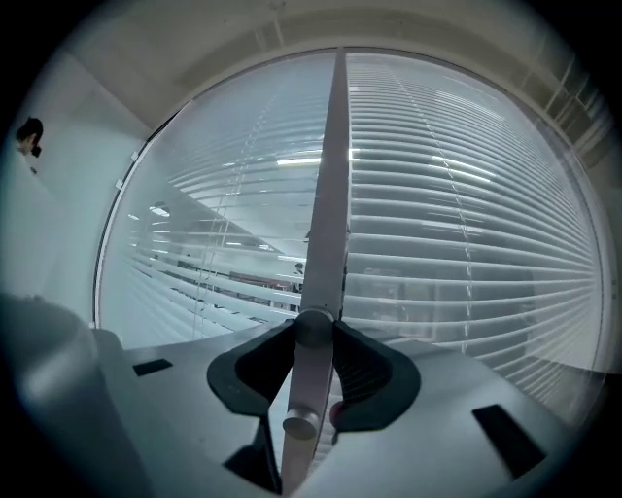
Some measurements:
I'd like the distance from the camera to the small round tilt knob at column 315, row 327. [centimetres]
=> The scene depth at the small round tilt knob at column 315, row 327 is 11.1 cm.
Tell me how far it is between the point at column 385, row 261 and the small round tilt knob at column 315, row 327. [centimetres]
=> The distance of the point at column 385, row 261 from the small round tilt knob at column 315, row 327 is about 8.8 cm.
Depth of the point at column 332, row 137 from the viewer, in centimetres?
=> The camera is separated from the point at column 332, row 137 by 17.4 cm.
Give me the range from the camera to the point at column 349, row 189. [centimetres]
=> The scene depth at the point at column 349, row 189 is 14.5 cm.
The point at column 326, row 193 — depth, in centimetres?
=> The picture puts the point at column 326, row 193 at a depth of 14.7 cm.
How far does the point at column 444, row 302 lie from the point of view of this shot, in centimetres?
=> The point at column 444, row 302 lies at roughly 11.0 cm from the camera.
